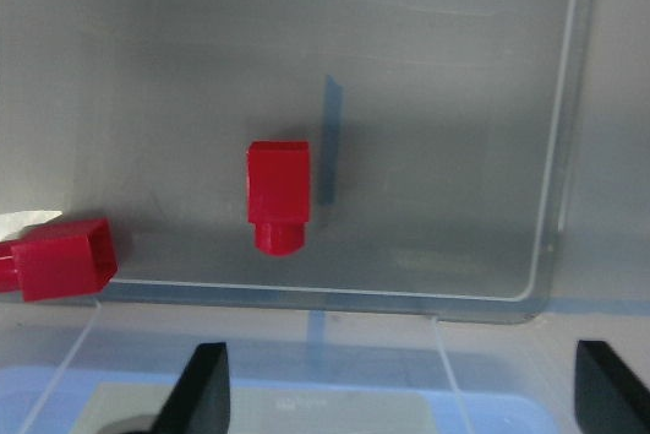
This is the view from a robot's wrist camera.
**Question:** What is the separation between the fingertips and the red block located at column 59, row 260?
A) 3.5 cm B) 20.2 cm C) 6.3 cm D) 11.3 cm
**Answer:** B

